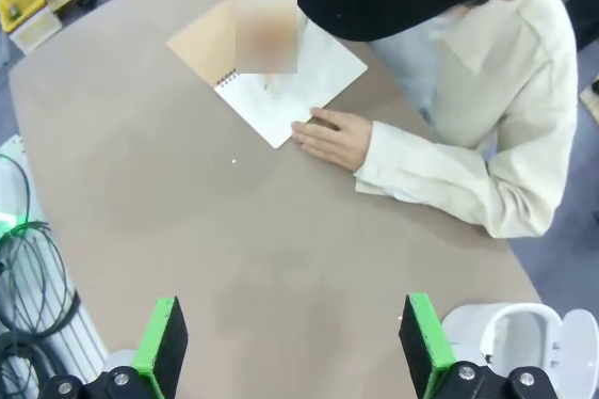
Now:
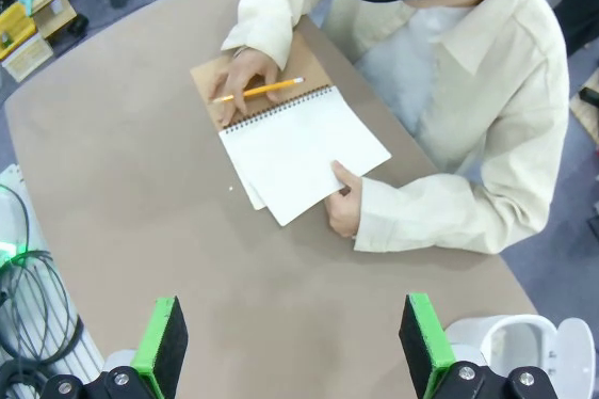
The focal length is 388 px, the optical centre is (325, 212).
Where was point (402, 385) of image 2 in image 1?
[401, 370]
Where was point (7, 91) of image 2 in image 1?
[14, 63]
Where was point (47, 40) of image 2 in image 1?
[56, 13]
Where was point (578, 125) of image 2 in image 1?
[589, 117]
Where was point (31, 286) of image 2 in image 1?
[30, 258]
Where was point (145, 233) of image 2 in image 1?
[145, 204]
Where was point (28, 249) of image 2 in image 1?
[28, 220]
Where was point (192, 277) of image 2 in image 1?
[191, 251]
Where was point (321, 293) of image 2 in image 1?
[322, 272]
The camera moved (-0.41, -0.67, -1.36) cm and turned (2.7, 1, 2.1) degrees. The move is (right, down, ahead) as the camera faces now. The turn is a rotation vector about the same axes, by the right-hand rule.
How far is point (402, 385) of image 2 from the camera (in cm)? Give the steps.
Same point in image 1: (401, 370)
Lens distortion: too large to triangulate
Depth ≈ 51.2 cm
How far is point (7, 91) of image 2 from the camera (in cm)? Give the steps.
Same point in image 1: (14, 63)
Lens distortion: too large to triangulate
Depth ≈ 143.4 cm
